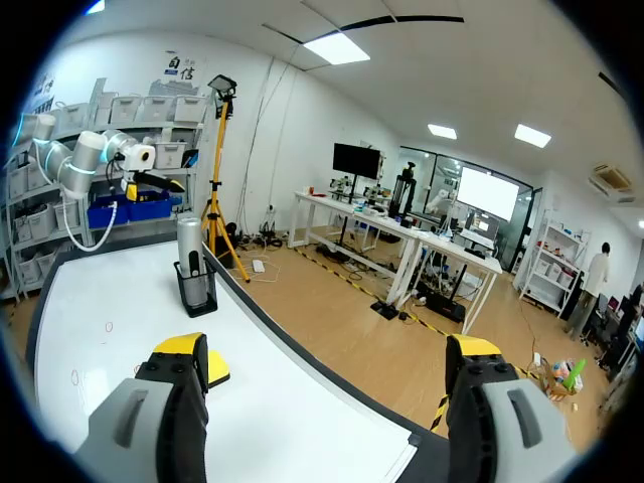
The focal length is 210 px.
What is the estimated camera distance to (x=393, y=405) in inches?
36.74

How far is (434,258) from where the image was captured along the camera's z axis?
9.050 ft

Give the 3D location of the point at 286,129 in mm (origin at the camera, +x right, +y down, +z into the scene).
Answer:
(-586, -1685, 2686)

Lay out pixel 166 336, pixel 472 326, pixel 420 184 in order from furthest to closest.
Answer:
pixel 420 184 → pixel 472 326 → pixel 166 336

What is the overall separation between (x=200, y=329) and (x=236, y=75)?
2.853 m

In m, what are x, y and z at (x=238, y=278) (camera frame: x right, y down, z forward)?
(-0.830, 0.300, 1.867)

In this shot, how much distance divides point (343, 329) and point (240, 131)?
2.499 m

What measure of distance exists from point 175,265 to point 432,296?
2.378m

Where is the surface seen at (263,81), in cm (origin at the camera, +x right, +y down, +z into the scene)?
(-85.1, -220.3, 209.8)

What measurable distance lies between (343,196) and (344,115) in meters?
1.853

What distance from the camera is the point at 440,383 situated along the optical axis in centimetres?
107.5

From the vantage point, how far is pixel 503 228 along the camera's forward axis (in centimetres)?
399.7

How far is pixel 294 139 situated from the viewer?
9.356 feet

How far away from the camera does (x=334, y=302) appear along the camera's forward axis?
1855mm

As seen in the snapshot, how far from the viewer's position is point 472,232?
1687mm

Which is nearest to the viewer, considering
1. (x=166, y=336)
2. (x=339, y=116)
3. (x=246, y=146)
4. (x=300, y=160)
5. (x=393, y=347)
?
(x=166, y=336)

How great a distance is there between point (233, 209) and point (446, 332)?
110.30 inches

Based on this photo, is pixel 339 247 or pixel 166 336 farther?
pixel 339 247

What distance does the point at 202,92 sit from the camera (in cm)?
153.3

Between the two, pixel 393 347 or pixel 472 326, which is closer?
pixel 393 347

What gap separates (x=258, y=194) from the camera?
9.050 ft

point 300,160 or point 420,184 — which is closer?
point 300,160

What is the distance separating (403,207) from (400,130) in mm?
2284
